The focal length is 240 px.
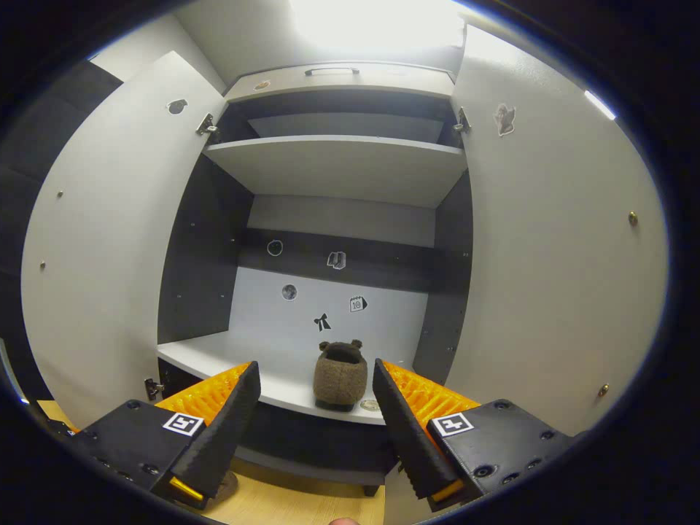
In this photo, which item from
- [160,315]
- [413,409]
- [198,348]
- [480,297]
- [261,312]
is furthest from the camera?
[261,312]

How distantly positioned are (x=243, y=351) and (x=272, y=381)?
0.147 m

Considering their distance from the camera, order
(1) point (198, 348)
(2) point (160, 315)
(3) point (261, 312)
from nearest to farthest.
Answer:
(2) point (160, 315), (1) point (198, 348), (3) point (261, 312)

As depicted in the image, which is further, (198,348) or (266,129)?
(266,129)

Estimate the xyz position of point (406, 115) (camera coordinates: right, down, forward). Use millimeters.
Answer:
(136, -358, 399)

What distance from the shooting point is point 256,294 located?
55.2 cm

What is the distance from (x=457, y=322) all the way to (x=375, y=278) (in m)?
0.253

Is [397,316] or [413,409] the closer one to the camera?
[413,409]

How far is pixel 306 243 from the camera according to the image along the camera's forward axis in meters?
0.562

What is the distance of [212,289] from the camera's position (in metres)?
0.462

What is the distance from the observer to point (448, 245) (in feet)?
1.428

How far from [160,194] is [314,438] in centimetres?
61.0

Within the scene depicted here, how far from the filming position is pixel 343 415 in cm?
25.0

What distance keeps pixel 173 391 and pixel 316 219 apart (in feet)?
1.853

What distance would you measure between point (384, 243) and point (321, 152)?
27.9 centimetres

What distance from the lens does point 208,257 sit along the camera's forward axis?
1.437ft

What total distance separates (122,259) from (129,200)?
0.100m

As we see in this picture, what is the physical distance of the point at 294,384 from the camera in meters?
0.326

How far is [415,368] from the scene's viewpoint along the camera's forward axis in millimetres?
472

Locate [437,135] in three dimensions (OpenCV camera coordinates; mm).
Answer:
(216, -336, 443)

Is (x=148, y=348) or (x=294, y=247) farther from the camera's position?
(x=294, y=247)

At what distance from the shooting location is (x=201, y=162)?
350mm

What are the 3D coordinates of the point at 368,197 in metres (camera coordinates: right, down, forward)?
(0.049, -0.179, 0.552)
